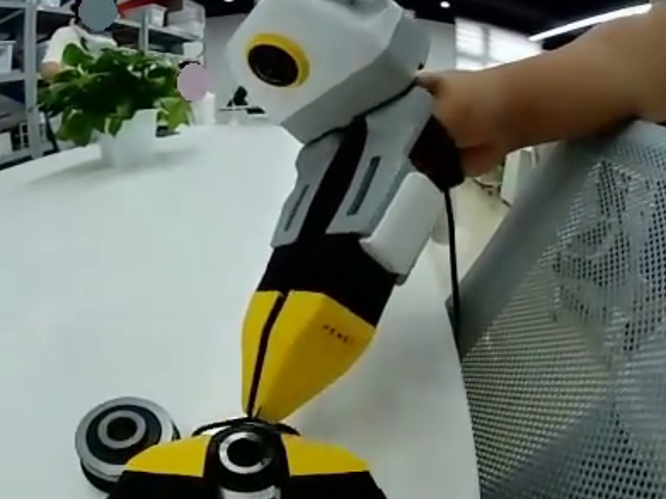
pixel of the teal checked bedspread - Teal checked bedspread not found
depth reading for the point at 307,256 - 13.8 cm
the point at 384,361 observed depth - 20.1 cm
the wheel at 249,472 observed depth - 10.6 cm
